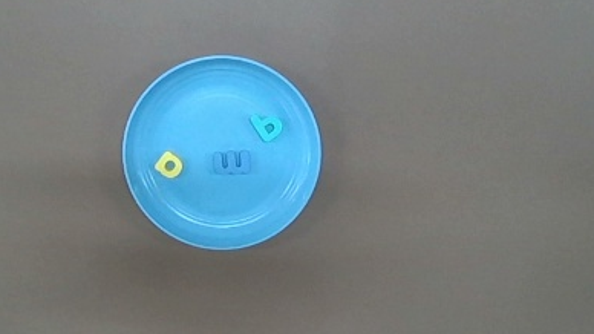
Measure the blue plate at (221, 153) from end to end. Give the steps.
Real span ≈ 19.8 cm
Endpoints: (123, 152), (320, 152)
Span in the image = 320 - 123 = 197 px
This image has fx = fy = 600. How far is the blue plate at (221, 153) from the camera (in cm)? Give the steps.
Depth = focal length × real span / span in the image = 600 × 19.8 / 197 = 60.3 cm
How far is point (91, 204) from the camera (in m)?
0.632
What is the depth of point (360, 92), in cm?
60.7
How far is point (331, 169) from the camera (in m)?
0.623
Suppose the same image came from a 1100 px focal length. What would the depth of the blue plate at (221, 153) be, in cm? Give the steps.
Depth = focal length × real span / span in the image = 1100 × 19.8 / 197 = 110.6 cm
